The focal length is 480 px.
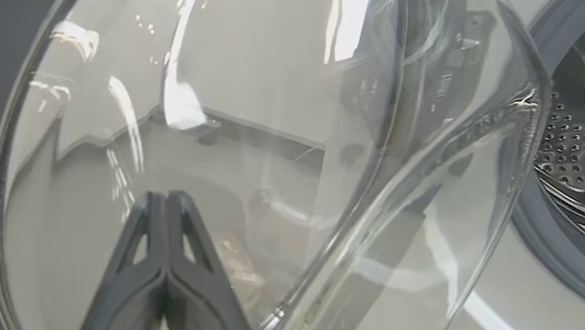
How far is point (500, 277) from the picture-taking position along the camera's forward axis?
510 millimetres

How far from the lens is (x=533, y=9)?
0.416m

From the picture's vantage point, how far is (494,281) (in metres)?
0.515

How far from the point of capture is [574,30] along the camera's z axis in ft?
1.339

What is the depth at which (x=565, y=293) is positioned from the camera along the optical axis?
0.492 metres
